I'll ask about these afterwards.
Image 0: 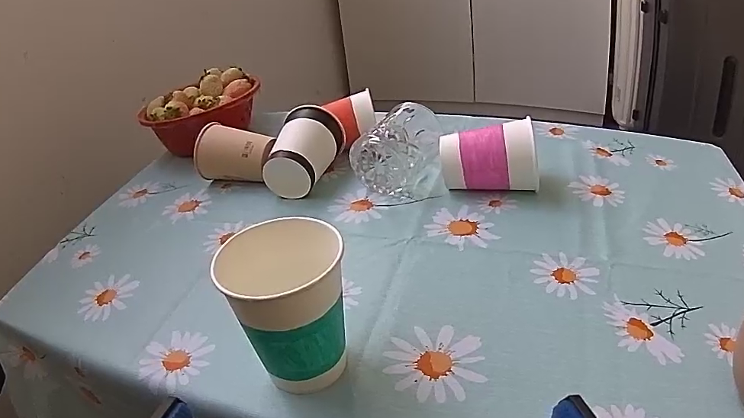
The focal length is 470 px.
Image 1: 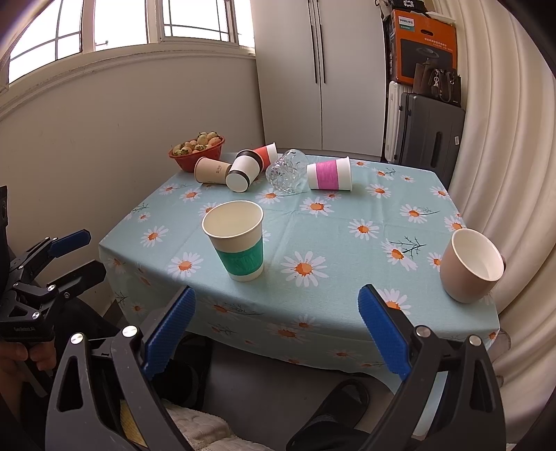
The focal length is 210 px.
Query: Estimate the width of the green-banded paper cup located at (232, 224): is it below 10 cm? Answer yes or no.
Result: yes
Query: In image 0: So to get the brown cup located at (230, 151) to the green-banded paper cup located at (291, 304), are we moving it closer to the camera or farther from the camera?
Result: closer
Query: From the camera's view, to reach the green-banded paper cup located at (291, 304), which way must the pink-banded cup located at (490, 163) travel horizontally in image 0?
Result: left
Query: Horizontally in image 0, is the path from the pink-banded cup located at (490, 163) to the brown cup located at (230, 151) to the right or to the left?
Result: left
